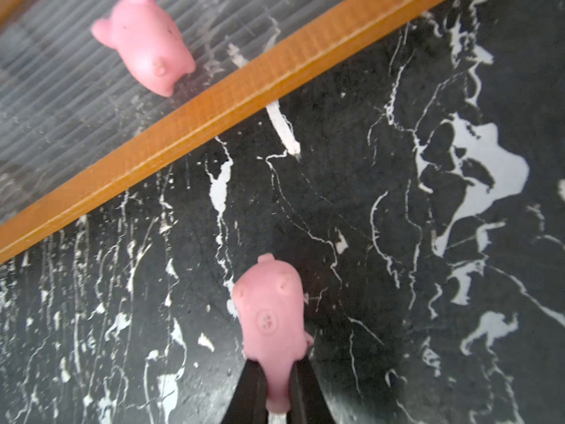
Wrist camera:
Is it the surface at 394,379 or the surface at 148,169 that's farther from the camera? the surface at 148,169
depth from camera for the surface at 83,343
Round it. about 15 cm
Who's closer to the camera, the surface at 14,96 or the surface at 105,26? the surface at 105,26
